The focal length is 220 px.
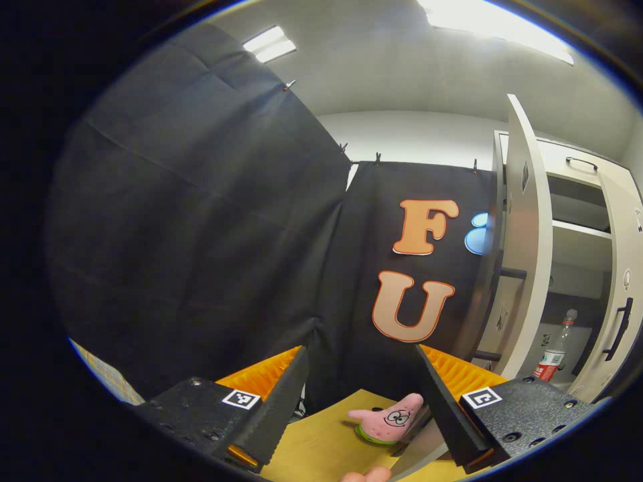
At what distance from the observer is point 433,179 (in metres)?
0.941

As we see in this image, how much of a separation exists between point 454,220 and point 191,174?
1003 millimetres

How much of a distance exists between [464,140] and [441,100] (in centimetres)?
55.9

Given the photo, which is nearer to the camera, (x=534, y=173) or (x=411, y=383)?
(x=534, y=173)

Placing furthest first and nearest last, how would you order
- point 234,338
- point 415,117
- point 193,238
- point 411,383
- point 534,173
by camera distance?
1. point 415,117
2. point 411,383
3. point 234,338
4. point 193,238
5. point 534,173

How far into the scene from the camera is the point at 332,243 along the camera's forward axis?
3.357 feet

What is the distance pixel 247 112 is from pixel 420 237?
0.894 meters

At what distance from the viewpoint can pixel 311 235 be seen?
35.97 inches

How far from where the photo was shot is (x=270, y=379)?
0.311 ft

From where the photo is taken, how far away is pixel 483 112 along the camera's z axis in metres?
1.062

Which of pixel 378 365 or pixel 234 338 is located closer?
pixel 234 338

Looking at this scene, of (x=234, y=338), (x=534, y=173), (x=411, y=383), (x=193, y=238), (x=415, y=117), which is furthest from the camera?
(x=415, y=117)

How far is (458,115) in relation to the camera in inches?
46.64

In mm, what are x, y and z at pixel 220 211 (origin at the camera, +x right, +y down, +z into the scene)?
(-288, -93, 550)

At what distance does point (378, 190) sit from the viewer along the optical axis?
3.625 ft

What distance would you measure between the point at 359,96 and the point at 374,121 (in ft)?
1.405

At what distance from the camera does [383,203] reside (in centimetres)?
105.1

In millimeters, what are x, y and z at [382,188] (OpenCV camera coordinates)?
(320, -327, 1095)

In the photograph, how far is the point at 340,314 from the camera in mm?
939

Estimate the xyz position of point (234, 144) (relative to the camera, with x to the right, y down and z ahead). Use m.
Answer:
(-0.272, -0.317, 0.543)

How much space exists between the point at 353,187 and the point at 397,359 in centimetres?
103.4

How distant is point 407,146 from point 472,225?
0.967 m
